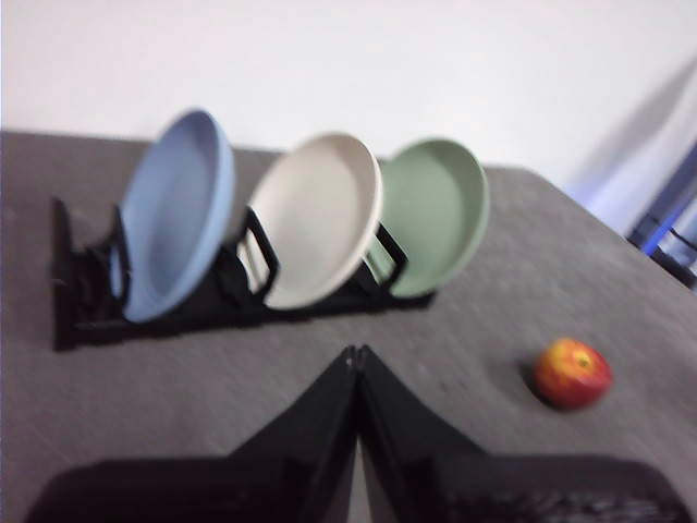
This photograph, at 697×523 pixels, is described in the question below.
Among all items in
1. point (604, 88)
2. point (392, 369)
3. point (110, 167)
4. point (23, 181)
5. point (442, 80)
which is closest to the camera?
point (392, 369)

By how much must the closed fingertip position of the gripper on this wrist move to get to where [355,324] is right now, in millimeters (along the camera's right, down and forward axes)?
(-1, 43, 428)

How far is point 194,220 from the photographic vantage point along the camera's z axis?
17.53 inches

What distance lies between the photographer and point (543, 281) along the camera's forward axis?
766 mm

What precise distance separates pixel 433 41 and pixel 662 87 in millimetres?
721

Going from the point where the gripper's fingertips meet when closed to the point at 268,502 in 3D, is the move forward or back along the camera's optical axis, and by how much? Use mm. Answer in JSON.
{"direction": "back", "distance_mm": 81}

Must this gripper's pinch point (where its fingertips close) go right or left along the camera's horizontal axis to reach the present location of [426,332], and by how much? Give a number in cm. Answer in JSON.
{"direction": "right", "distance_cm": 8.3}

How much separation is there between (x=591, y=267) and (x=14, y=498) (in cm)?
83.5

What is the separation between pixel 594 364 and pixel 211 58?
2.066 ft

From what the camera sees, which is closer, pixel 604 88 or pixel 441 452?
pixel 441 452

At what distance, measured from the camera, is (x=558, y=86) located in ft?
3.450

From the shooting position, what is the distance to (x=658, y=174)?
58.88 inches

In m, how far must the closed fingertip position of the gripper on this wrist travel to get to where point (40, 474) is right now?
0.321

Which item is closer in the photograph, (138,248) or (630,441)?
(138,248)

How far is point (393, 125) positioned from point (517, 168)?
1.242 feet

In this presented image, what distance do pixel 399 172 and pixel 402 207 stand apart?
0.046 meters

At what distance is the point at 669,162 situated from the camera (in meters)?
1.475

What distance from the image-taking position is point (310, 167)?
0.556 meters

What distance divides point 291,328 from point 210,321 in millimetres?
86

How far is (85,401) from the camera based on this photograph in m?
0.390

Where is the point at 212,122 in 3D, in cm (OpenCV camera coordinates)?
(-12.0, -11.7, 41.3)

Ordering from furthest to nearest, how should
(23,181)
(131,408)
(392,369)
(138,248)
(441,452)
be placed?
1. (23,181)
2. (392,369)
3. (138,248)
4. (131,408)
5. (441,452)

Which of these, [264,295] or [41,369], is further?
[264,295]

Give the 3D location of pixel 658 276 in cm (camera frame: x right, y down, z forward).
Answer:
(55.2, 2.5, 91.0)

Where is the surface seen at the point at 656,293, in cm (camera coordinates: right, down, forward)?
(51.2, 5.3, 85.0)

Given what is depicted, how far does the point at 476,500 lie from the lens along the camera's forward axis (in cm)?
5.2

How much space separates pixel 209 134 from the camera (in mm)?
444
